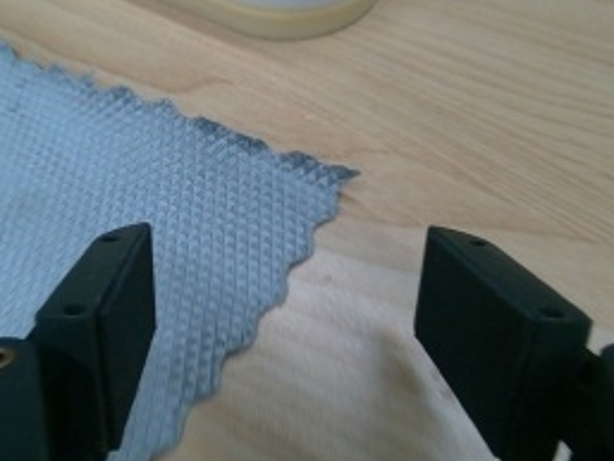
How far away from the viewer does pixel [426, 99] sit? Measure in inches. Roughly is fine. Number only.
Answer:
6
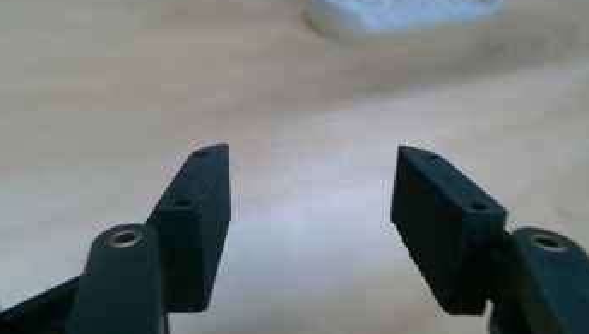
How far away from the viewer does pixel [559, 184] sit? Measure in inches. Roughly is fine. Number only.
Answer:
8
